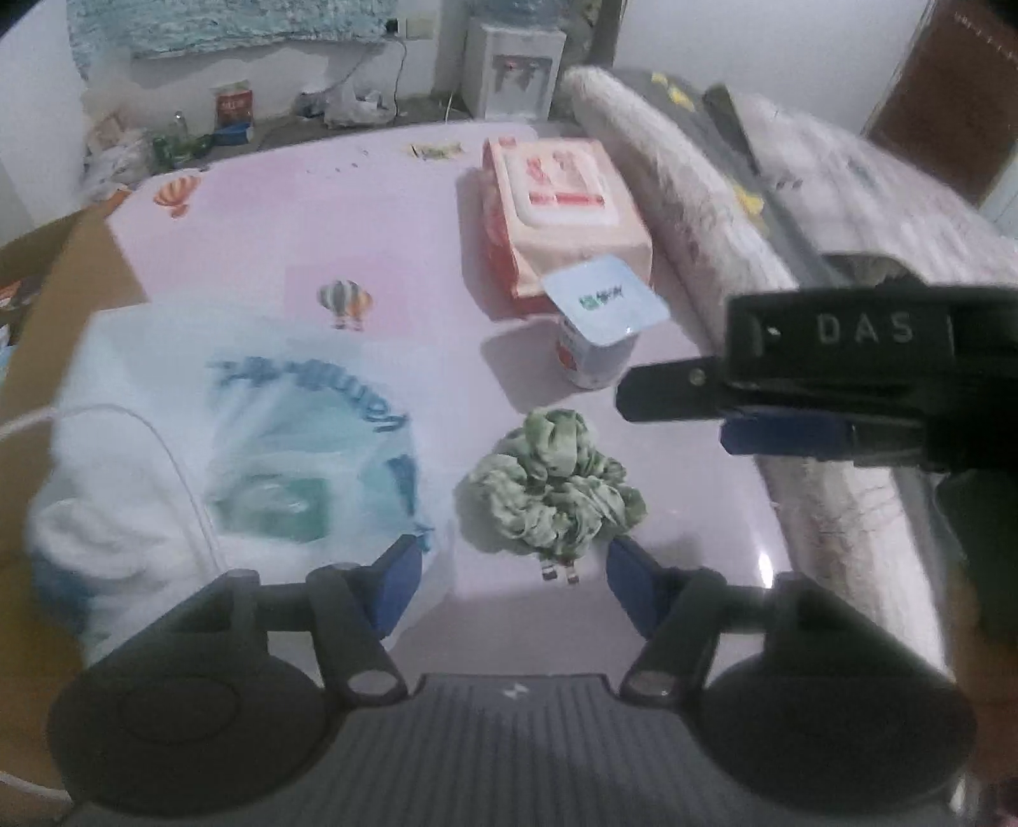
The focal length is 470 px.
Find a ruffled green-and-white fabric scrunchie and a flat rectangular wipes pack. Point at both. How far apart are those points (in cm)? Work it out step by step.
Ruffled green-and-white fabric scrunchie: pixel (554, 490), depth ≈ 23.7 cm
Flat rectangular wipes pack: pixel (567, 210), depth ≈ 31.4 cm
Gap in the image plane ≈ 19.0 cm
Depth gap = 31.4 − 23.7 = 7.7 cm
Total distance = √(gap in the image plane² + depth gap²) = √(19.0² + 7.7²) = 20.5 cm
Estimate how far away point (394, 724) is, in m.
0.051
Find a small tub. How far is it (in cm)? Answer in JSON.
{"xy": [599, 331], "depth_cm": 24.6}
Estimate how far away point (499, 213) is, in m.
0.316
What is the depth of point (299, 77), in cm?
113.8
